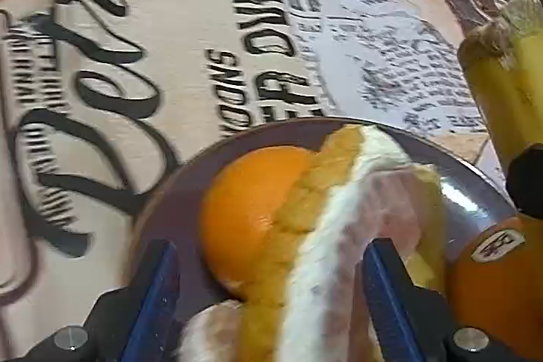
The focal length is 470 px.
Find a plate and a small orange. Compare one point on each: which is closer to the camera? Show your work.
Plate: at (475, 206), depth ≈ 21.8 cm
Small orange: at (241, 203), depth ≈ 15.9 cm
Compare the depths: 15.9 < 21.8
Closer to the camera: small orange
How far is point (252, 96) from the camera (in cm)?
28.8
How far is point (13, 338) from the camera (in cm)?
13.9
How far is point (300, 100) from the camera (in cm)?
29.6
